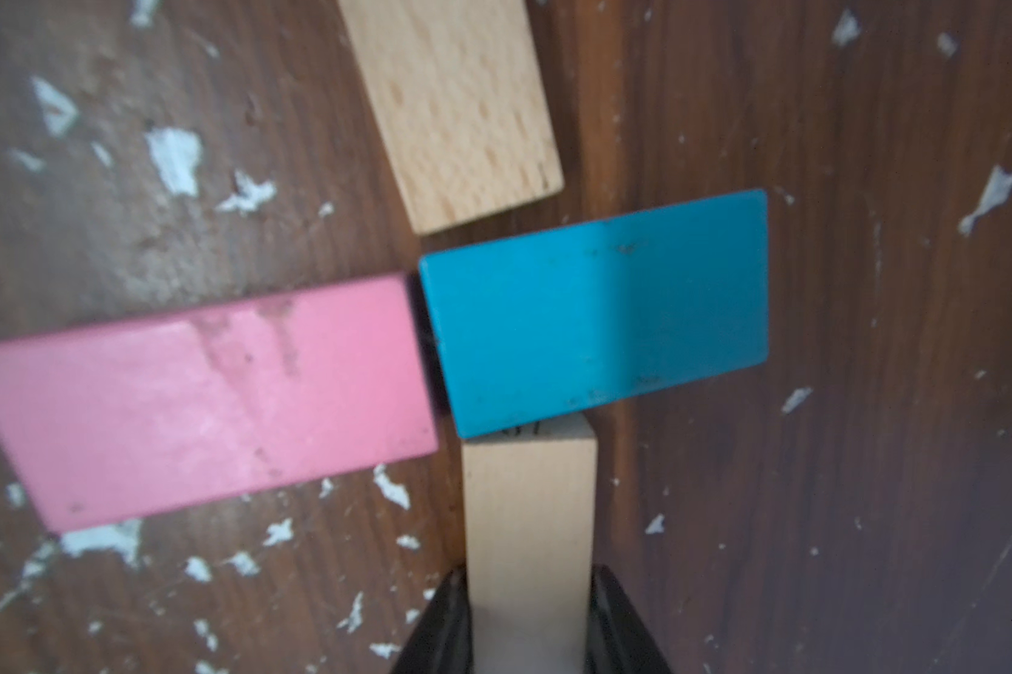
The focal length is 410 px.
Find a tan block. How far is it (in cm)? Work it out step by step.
Pixel: (530, 500)
Edges: (466, 569), (590, 569)
Span in the image = 590 - 466 = 124 px
Real span ≈ 2.3 cm
Depth = focal length · real span / span in the image = 410 · 2.3 / 124 = 7.6 cm
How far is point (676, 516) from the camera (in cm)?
9.8
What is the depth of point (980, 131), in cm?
8.6
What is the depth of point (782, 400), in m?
0.095
